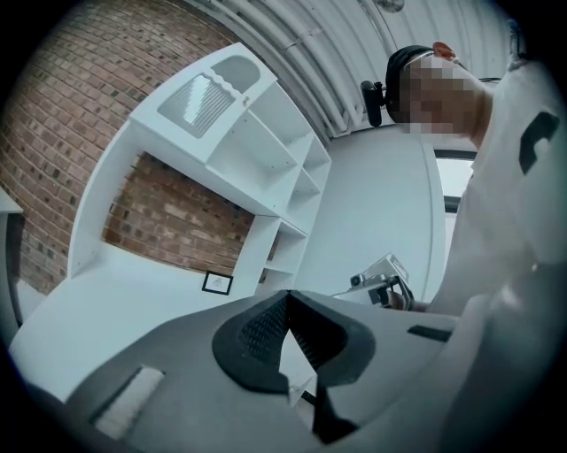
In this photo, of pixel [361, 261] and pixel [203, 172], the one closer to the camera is pixel [203, 172].
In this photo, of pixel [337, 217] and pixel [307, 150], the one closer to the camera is pixel [307, 150].
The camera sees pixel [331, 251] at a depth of 105.3cm.
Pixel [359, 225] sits 100.2cm from the camera.
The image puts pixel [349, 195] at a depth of 115.2cm.
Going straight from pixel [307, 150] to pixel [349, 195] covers 61.4cm.
